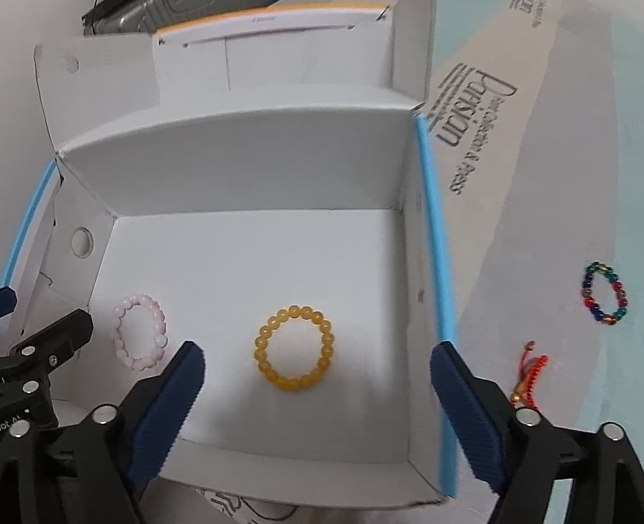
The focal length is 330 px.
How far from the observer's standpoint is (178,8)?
49.2 centimetres

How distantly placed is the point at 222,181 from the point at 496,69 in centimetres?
44.6

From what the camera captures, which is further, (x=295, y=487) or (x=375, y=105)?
(x=375, y=105)

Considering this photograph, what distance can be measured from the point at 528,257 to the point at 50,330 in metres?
0.360

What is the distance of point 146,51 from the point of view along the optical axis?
0.363 m

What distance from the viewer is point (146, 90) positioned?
384 mm

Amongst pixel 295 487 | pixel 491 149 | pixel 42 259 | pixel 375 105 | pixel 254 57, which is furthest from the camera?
pixel 254 57

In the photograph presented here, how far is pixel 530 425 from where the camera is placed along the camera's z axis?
6.5 cm

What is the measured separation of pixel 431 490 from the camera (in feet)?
0.406

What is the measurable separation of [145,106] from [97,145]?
19.4 cm

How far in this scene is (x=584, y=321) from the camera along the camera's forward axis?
23.8cm

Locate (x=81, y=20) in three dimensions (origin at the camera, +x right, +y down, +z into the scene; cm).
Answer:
(-59.1, -59.2, 49.1)

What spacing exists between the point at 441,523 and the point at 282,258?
0.880 ft

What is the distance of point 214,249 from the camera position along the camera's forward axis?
31.1 cm

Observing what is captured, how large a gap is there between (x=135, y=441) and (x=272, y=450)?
0.647ft

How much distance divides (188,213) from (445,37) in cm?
50.6

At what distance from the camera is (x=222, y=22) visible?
0.354 m

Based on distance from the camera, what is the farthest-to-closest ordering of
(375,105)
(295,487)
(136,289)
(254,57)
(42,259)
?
(254,57) → (136,289) → (42,259) → (375,105) → (295,487)

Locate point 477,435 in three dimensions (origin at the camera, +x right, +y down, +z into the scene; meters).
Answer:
(0.041, 0.046, 0.073)

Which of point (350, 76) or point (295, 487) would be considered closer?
point (295, 487)

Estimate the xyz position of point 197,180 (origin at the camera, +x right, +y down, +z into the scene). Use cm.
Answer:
(-11.5, -7.5, 28.6)

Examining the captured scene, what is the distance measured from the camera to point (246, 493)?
0.120m

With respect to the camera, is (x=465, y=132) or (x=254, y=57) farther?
(x=254, y=57)
